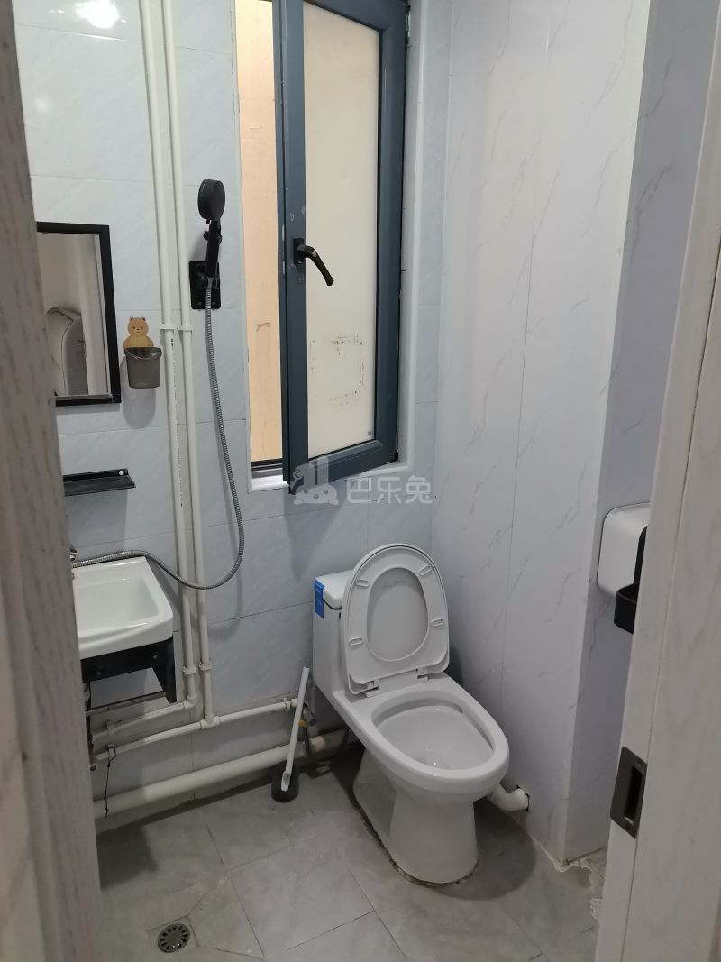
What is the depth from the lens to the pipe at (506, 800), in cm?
221.7
